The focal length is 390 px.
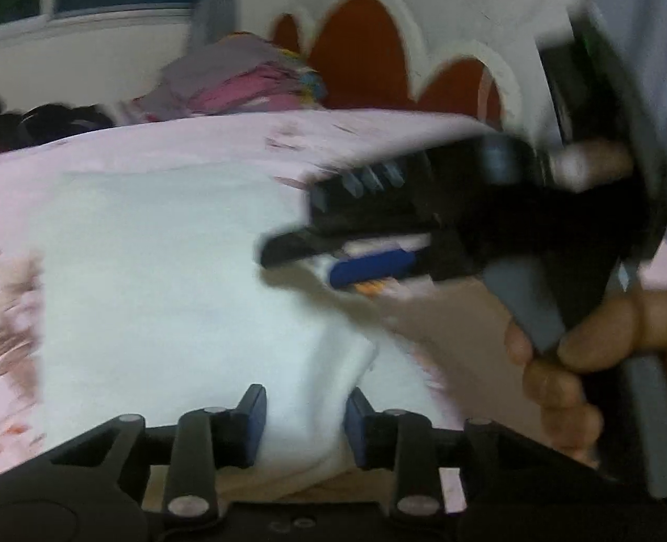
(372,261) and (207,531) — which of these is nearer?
(207,531)

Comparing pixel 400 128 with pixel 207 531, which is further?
pixel 400 128

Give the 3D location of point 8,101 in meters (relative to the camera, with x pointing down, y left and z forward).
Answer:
(-0.793, 1.401, 1.137)

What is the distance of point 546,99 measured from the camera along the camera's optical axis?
90.6cm

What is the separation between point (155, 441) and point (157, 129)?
0.49 m

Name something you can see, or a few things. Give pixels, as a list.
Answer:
- white garment (168, 283)

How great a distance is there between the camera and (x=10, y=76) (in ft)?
3.58

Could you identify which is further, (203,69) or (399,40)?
(203,69)

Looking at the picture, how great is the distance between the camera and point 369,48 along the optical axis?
127.7cm

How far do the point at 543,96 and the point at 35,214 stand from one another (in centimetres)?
116.5

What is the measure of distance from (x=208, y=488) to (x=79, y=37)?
1.94m

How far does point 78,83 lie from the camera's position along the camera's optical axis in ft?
4.37

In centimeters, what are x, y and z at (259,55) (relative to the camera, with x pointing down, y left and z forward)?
(-85.1, 27.1, 134.0)

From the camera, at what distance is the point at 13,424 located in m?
0.13

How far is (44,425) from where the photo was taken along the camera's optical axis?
13.6 centimetres

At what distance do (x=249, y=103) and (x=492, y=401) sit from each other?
4.231 ft

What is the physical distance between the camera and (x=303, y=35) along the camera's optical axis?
1.53 meters

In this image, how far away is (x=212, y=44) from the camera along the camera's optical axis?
145.1 cm
